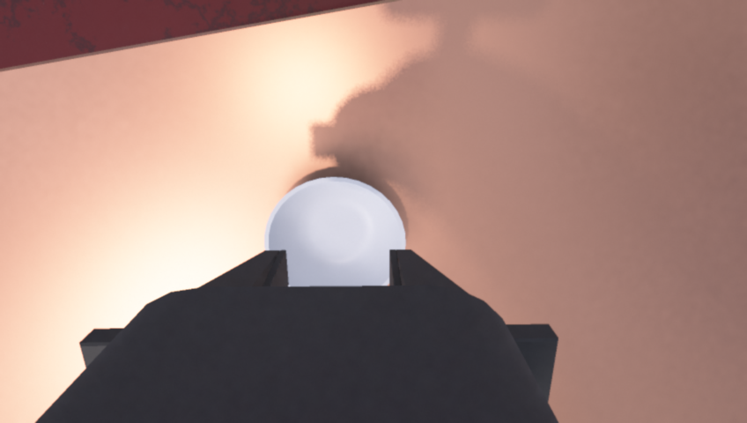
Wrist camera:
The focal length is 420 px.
the bowl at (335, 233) lateral offset from the gripper axis = 1.6 centimetres left
vertical error from the gripper axis to the surface at (357, 78), wrist view = 5.5 centimetres up
forward reach from the jaw tips to the bowl = 18.2 centimetres
lateral correction for the surface at (391, 180) = Right
sideways and up-down TCP shift to the surface at (619, 300) = 22.9 centimetres right / 13.0 centimetres down
the surface at (357, 78) left/right from fingers = 0.2 centimetres right
fingers to the surface at (357, 78) forward along the tool axis = 18.3 centimetres
